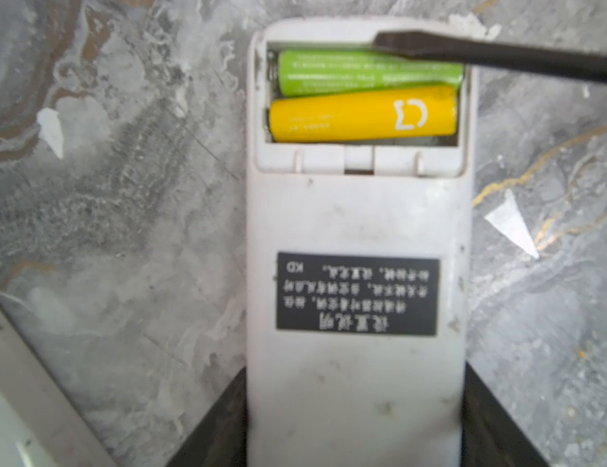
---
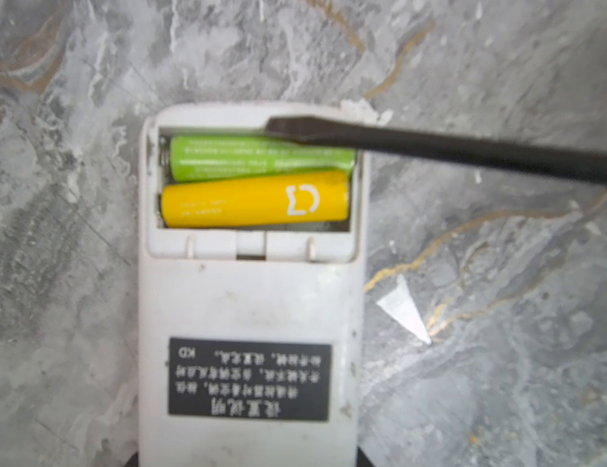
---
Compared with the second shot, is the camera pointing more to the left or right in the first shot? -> left
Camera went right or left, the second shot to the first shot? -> left
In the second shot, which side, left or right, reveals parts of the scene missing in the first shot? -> right
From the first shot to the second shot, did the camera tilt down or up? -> up
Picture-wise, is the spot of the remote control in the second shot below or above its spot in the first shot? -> below
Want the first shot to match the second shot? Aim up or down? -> up
